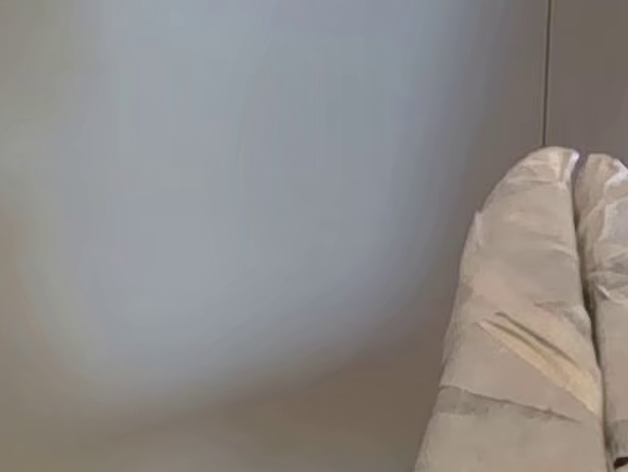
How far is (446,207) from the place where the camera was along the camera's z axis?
482mm

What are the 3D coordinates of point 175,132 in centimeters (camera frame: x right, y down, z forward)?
(-5.4, -4.1, 39.8)

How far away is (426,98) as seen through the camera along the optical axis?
0.43m

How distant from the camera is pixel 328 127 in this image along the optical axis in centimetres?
42.3

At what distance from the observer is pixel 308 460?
58.3cm

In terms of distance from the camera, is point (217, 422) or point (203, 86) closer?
point (203, 86)

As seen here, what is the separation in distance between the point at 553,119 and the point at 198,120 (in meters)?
0.18

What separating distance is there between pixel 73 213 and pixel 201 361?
0.381 ft

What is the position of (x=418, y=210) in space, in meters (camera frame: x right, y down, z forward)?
(0.051, -0.013, 0.477)

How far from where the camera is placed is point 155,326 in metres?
0.47

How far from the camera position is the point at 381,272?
0.50 metres

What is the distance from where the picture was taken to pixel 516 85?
17.49 inches

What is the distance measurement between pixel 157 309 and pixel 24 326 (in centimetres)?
5.6

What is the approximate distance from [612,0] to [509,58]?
0.182 ft

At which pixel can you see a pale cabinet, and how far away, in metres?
(58, 138), 0.383 metres

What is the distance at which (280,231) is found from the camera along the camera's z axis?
0.45 m

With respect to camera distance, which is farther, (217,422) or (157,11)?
(217,422)
